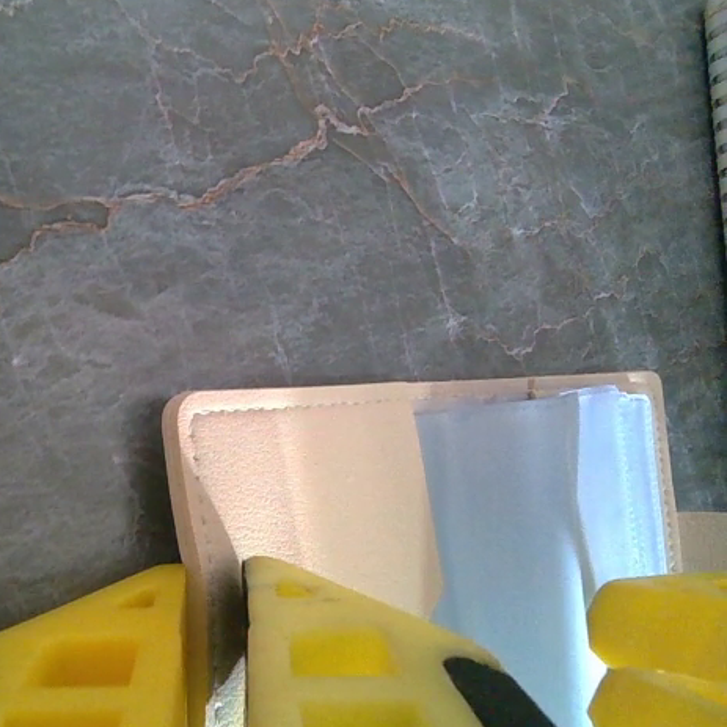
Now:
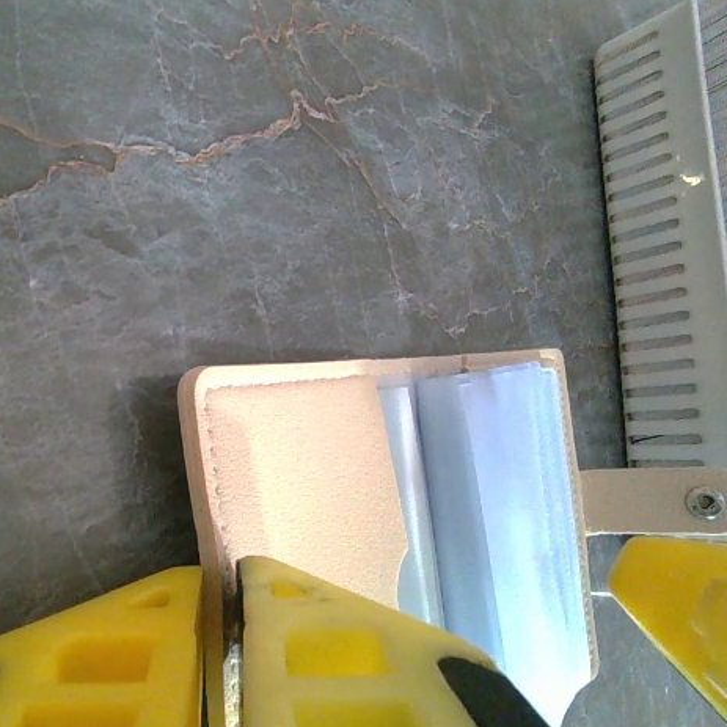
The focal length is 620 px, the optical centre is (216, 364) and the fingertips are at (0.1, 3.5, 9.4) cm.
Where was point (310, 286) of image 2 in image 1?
[339, 324]
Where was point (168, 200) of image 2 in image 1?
[170, 250]
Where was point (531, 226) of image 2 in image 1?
[618, 219]
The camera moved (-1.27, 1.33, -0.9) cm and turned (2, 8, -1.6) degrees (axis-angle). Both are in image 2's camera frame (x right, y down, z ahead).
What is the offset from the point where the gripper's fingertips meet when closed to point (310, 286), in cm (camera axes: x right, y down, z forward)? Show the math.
Same point in image 1: (339, 324)
Lens distortion: small
With the camera's turn undone = (339, 324) rotated by (-2, -8, 1.6) degrees = (252, 348)
Shift in y = 348 − 286 = 62 px
Pixels from centre = 348 − 364 = -16 px
Depth = (focal length × move down − pixels from centre × move ahead) ÷ shift = (620 × 1.33 − (-16) × (-0.9)) ÷ 62 = (824.6 − 14.4) ÷ 62 = 810.2 ÷ 62 = 13.1 cm
Right of the camera = (x − centre x) × depth ÷ focal length = (310 − 216) × 13.1 ÷ 620 = 2.0 cm
Down from the camera = (y − centre y) × depth ÷ focal length = (286 − 364) × 13.1 ÷ 620 = -1.6 cm
Offset = (right, down, depth) − fingertips = (2.0, -1.6, 13.1) − (0.1, 3.5, 9.4) = (1.9, -5.1, 3.7) cm
Between the fingers? no
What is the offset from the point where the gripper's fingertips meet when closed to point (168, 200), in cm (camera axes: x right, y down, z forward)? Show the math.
Same point in image 1: (170, 250)
Lens distortion: small
With the camera's turn undone = (170, 250) rotated by (-2, -8, 1.6) degrees = (85, 268)
Shift in x = 85 − 168 = -83 px
Pixels from centre = 85 − 216 = -131 px
Depth = (focal length × move right − pixels from centre × move ahead) ÷ shift = (620 × (-1.27) − (-131) × (-0.9)) ÷ (-83) = (-787.4 − 117.9) ÷ (-83) = -905.3 ÷ (-83) = 10.9 cm
Right of the camera = (x − centre x) × depth ÷ focal length = (168 − 216) × 10.9 ÷ 620 = -0.8 cm
Down from the camera = (y − centre y) × depth ÷ focal length = (200 − 364) × 10.9 ÷ 620 = -2.9 cm
Offset = (right, down, depth) − fingertips = (-0.8, -2.9, 10.9) − (0.1, 3.5, 9.4) = (-0.9, -6.4, 1.5) cm
Between the fingers? no
